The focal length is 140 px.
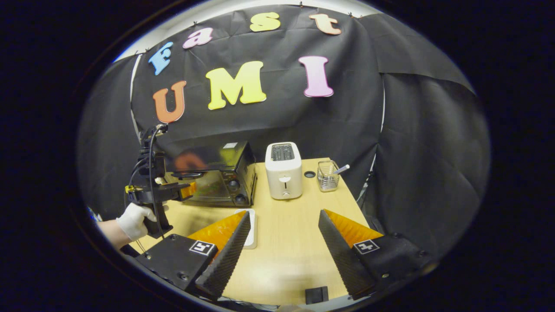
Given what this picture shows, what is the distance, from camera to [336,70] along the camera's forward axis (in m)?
0.578

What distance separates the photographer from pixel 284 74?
632 millimetres

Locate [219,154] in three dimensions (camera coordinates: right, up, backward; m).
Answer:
(-0.226, 0.023, -0.494)

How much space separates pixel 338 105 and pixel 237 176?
2.245 feet

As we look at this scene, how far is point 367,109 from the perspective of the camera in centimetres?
67.9

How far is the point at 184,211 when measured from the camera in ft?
1.522

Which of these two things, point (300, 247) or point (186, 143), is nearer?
point (300, 247)

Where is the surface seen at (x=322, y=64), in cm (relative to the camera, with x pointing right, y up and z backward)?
(24.0, 59.4, -56.9)

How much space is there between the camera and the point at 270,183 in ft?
1.601

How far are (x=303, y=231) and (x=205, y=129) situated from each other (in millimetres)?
835

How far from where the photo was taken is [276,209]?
0.480m

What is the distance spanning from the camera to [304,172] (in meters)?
0.671

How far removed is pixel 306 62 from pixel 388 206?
1.116 meters

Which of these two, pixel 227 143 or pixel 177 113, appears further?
pixel 177 113

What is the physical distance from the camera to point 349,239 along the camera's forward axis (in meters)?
0.077

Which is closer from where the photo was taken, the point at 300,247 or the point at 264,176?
the point at 300,247

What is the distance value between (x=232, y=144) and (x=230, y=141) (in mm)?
293

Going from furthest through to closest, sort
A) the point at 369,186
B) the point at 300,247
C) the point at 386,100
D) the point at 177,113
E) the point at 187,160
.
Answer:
the point at 369,186
the point at 177,113
the point at 386,100
the point at 187,160
the point at 300,247

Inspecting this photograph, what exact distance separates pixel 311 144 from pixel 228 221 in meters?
0.771

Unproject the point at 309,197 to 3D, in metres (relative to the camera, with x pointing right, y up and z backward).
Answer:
(0.119, -0.170, -0.517)

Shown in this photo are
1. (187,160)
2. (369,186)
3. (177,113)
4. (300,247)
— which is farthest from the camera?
(369,186)

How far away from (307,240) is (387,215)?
28.48 inches

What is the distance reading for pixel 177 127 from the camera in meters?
0.762
